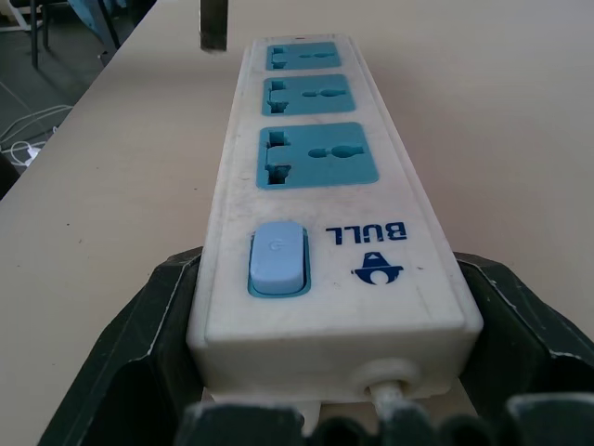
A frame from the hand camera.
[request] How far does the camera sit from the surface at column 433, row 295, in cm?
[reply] ~6.8 cm
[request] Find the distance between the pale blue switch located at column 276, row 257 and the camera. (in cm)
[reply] ~7.3 cm
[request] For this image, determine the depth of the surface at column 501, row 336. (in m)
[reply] ~0.064 m
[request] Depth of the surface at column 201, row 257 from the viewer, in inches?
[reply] ~3.1 in
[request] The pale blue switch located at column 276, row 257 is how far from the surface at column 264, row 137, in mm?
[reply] ~54 mm
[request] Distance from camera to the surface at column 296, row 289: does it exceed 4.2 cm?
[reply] yes
